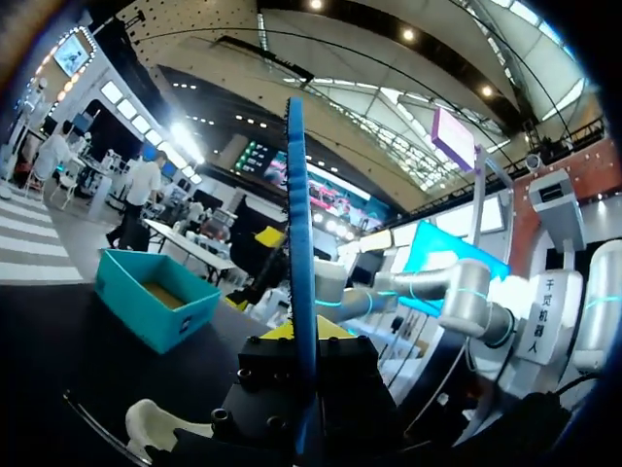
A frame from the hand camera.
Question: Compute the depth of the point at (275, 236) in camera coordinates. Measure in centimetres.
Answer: 26.0 cm.

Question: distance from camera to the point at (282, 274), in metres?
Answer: 0.346 m.

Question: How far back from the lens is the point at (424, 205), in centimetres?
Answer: 547.3 cm.

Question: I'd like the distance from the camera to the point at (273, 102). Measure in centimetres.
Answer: 487.1 cm.

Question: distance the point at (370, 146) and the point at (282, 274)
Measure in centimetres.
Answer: 599.2 cm.

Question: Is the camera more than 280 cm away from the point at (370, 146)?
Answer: Yes.

